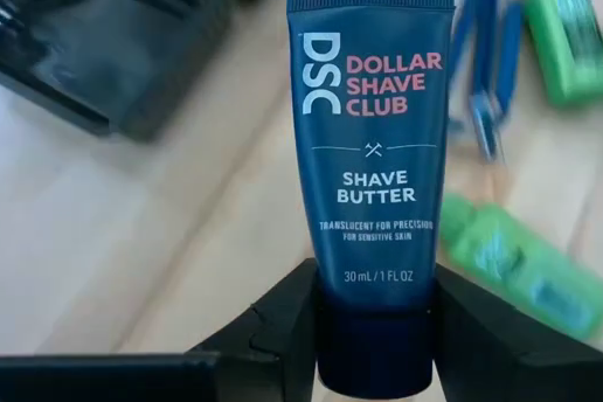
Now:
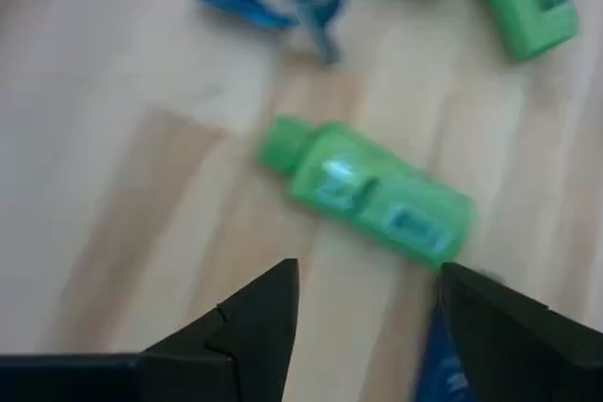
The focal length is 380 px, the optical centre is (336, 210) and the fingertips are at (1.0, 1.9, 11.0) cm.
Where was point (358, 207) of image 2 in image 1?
[509, 279]
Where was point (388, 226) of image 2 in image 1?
[533, 296]
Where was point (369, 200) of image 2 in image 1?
[518, 273]
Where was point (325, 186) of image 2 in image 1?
[482, 257]
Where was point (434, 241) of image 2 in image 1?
[574, 315]
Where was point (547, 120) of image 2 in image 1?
out of view
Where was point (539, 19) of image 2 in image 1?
out of view
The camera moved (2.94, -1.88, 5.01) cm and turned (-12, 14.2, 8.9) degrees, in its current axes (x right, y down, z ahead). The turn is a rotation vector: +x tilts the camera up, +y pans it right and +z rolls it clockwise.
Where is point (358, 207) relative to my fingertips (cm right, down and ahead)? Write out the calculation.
Same point in image 1: (509, 279)
Lens distortion: small
With the camera's turn undone = (509, 279) rotated by (12, -14.2, -8.9) degrees = (406, 178)
Disparity in x = 406 - 358 = 48 px
Pixels from centre = 406 - 336 = 70 px
Depth = (focal length · move right - pixels from centre · move ahead) / disparity = (380 · 2.94 - 70 · 5.01) / 48 = (1117.2 - 350.7) / 48 = 766.5 / 48 = 16.0 cm
Right of the camera = (x - centre x) · depth / focal length = (358 - 336) · 16.0 / 380 = 0.9 cm
Down from the camera = (y - centre y) · depth / focal length = (207 - 210) · 16.0 / 380 = -0.1 cm
Offset = (right, down, depth) - fingertips = (0.9, -0.1, 16.0) - (1.0, 1.9, 11.0) = (-0.1, -2.0, 5.0) cm
Between the fingers? no
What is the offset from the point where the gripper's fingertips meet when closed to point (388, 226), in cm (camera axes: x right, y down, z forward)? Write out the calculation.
Same point in image 1: (533, 296)
Lens distortion: small
With the camera's turn undone = (533, 296) rotated by (12, -14.2, -8.9) degrees = (427, 190)
Disparity in x = 427 - 388 = 39 px
Pixels from centre = 427 - 336 = 91 px
Depth = (focal length · move right - pixels from centre · move ahead) / disparity = (380 · 2.94 - 91 · 5.01) / 39 = (1117.2 - 455.91) / 39 = 661.29 / 39 = 17.0 cm
Right of the camera = (x - centre x) · depth / focal length = (388 - 336) · 17.0 / 380 = 2.3 cm
Down from the camera = (y - centre y) · depth / focal length = (226 - 210) · 17.0 / 380 = 0.7 cm
Offset = (right, down, depth) - fingertips = (2.3, 0.7, 17.0) - (1.0, 1.9, 11.0) = (1.3, -1.2, 6.0) cm
Between the fingers? no
